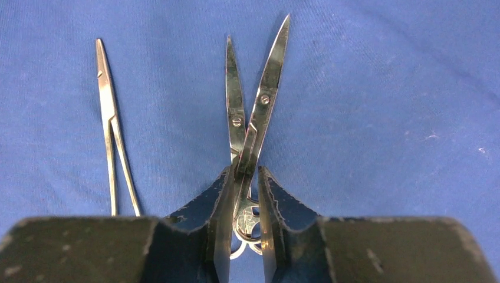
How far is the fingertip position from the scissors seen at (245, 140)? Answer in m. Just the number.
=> 0.02
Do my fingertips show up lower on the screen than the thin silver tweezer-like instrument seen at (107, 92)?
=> yes
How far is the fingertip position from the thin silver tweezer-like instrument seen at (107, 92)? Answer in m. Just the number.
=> 0.09
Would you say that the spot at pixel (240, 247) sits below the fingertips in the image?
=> yes
